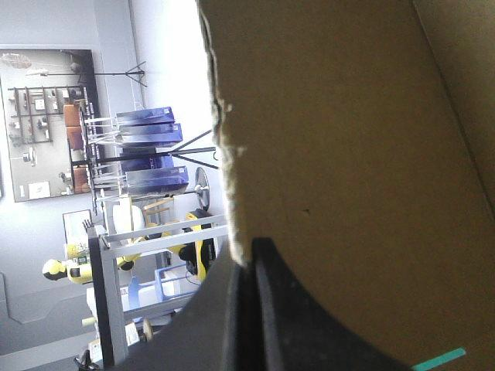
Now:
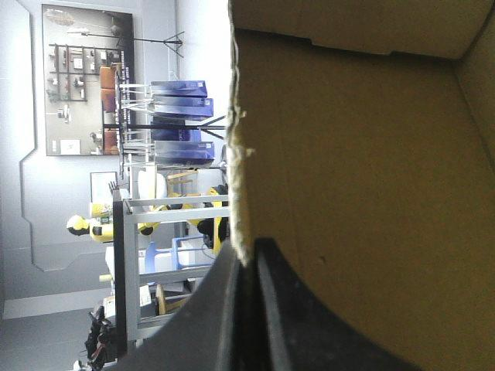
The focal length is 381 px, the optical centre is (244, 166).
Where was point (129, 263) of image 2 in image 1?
[112, 302]
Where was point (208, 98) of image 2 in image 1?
[176, 123]
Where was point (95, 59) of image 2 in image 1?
[57, 98]
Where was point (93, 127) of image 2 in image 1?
[62, 167]
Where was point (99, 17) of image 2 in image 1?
[57, 56]
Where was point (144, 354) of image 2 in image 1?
on the gripper
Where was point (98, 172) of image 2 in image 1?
[71, 212]
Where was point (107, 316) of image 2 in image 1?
[93, 361]
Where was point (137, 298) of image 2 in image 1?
[123, 337]
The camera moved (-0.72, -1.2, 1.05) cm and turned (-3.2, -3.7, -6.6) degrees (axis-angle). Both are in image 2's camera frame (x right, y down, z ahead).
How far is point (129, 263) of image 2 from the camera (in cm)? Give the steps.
Match in image 1: (112, 302)
Lens distortion: small
With the camera's turn undone = (112, 302) rotated by (3.2, 3.7, 6.6) degrees = (128, 262)
Shift in x = 128 − 129 = -1 px, too small to triangulate
Depth ≈ 178.9 cm
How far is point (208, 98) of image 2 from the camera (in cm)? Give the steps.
Match in image 1: (176, 123)
Lens distortion: small
With the camera's turn undone = (176, 123) rotated by (3.2, 3.7, 6.6) degrees = (207, 96)
Shift in y = 96 − 98 = -2 px, too small to triangulate
Depth ≈ 252.8 cm
